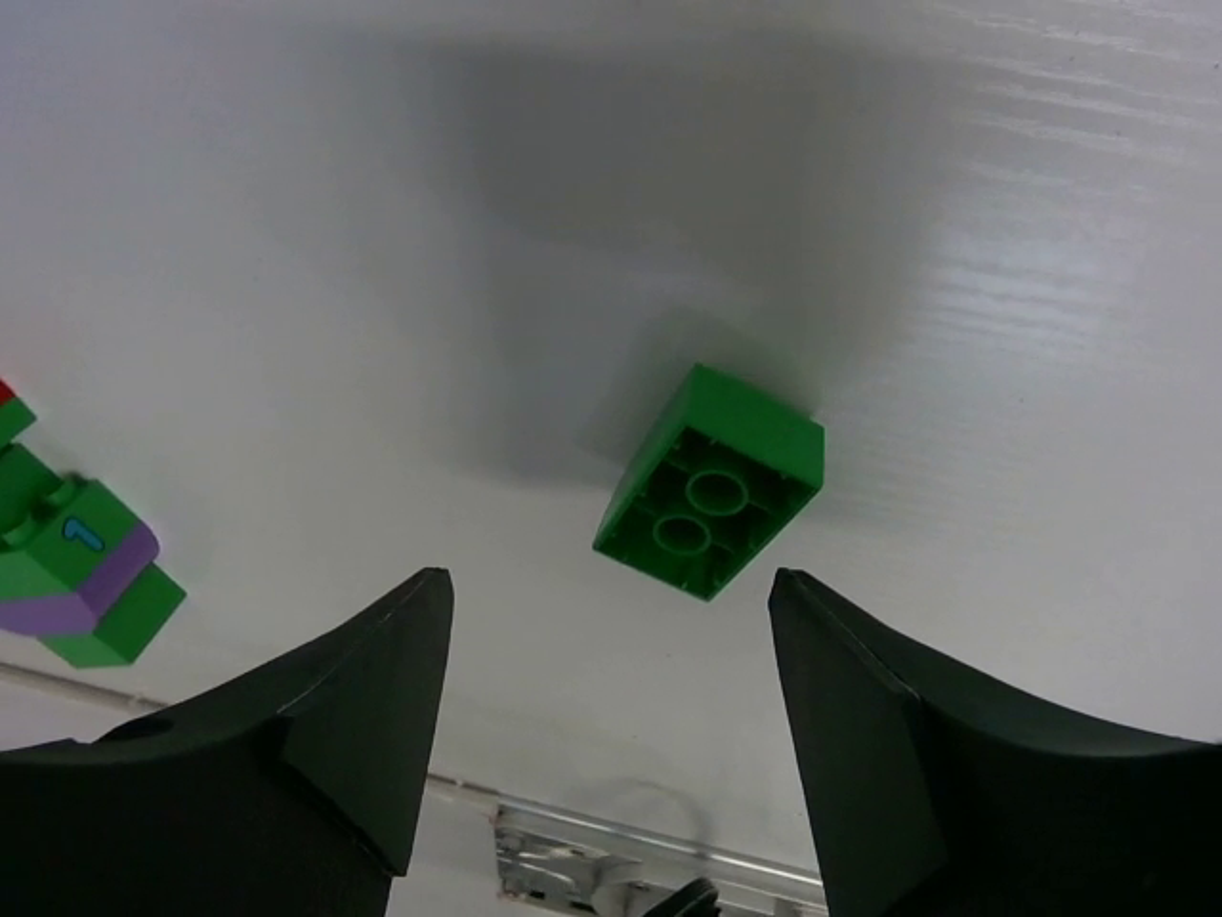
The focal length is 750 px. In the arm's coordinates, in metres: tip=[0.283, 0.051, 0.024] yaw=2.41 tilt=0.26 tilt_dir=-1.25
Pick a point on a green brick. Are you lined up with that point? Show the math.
Green brick: at (149, 600)
Spot straight below the gripper: (632, 506)
Gap right in the picture ≈ -0.176 m
Gap up in the picture ≈ -0.095 m
Picture right, in the arm's axes = (cos(yaw), sin(yaw)) = (cos(2.41), sin(2.41)) = (-0.744, 0.668)
Picture up, in the arm's axes = (-sin(yaw), cos(yaw)) = (-0.668, -0.744)
Move = gap right * picture right + gap up * picture up = -0.176 * (-0.744, 0.668) + (-0.095) * (-0.668, -0.744) = (0.194, -0.047) m
Goal = tip + move = (0.283, 0.051) + (0.194, -0.047) = (0.477, 0.004) m
Distance to move = sqrt(0.194^2 + (-0.047)^2) = 0.200 m
Lined up (within 0.02 m)? 0.200 >= 0.02, so no
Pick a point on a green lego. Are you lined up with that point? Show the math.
Green lego: at (728, 467)
Spot straight below the gripper: (632, 506)
Gap right in the picture ≈ 0.020 m
Gap up in the picture ≈ 0.015 m
Picture right, in the arm's axes = (cos(yaw), sin(yaw)) = (cos(2.41), sin(2.41)) = (-0.744, 0.668)
Picture up, in the arm's axes = (-sin(yaw), cos(yaw)) = (-0.668, -0.744)
Move = gap right * picture right + gap up * picture up = 0.020 * (-0.744, 0.668) + 0.015 * (-0.668, -0.744) = (-0.025, 0.002) m
Goal = tip + move = (0.283, 0.051) + (-0.025, 0.002) = (0.258, 0.053) m
Distance to move = sqrt((-0.025)^2 + 0.002^2) = 0.025 m
Lined up (within 0.02 m)? 0.025 >= 0.02, so no
